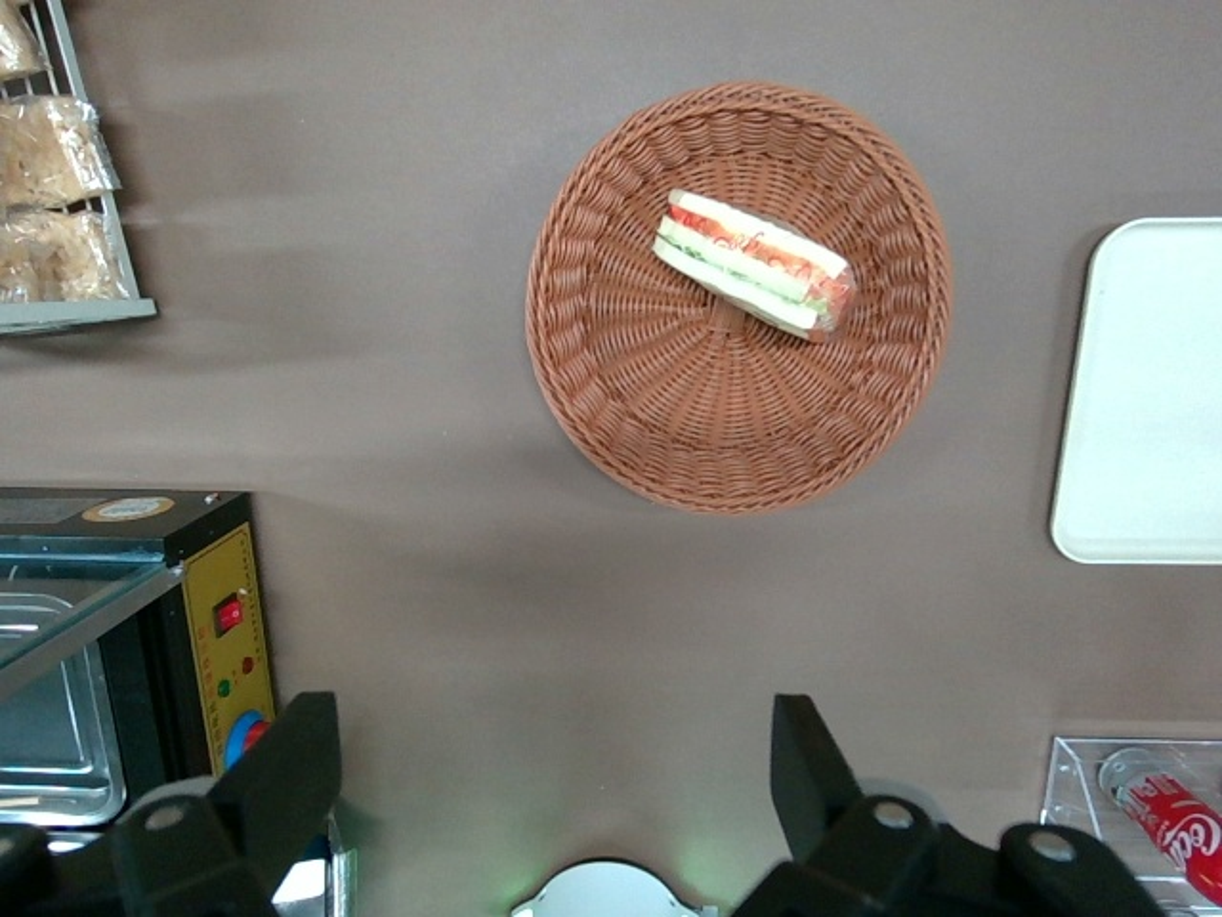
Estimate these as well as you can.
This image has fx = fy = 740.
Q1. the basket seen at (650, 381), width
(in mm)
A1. 290 millimetres

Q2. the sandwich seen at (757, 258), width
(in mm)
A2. 52 millimetres

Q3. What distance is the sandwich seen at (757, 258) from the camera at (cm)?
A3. 46.4 centimetres

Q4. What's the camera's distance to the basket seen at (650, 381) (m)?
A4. 0.573 metres

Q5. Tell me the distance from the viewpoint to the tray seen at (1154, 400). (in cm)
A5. 56.8 centimetres

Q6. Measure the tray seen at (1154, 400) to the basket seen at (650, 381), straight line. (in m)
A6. 0.390 metres

